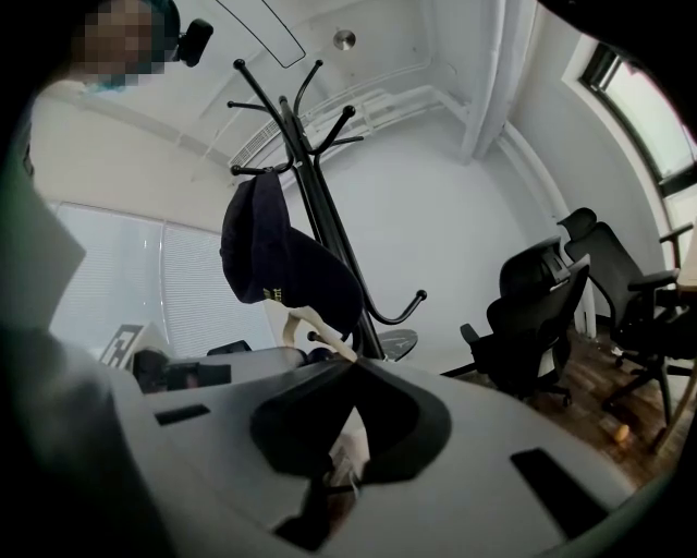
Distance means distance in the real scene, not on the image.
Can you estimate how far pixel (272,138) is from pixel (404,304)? ~215 cm
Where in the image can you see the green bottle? I can't see the green bottle here.
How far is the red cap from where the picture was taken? I don't see a red cap.
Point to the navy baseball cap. (278,255)
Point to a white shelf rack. I can't find the white shelf rack in this picture.
